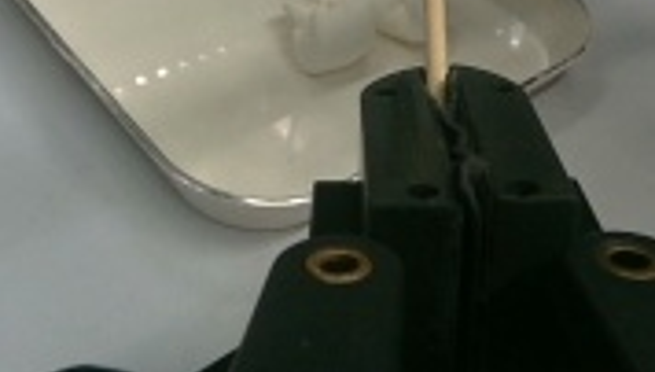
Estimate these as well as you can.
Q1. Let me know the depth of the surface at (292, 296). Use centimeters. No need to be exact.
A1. Somewhere near 7 cm.

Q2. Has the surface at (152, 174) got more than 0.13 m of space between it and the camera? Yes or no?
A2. Yes

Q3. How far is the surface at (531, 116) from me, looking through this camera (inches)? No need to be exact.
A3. Estimated at 4 in.

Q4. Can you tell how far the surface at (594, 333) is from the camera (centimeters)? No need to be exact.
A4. Close to 7 cm.

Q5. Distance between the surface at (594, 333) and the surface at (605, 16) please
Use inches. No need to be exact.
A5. About 9 in, straight-line.

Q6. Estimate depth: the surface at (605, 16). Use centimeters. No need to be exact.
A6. Roughly 28 cm.

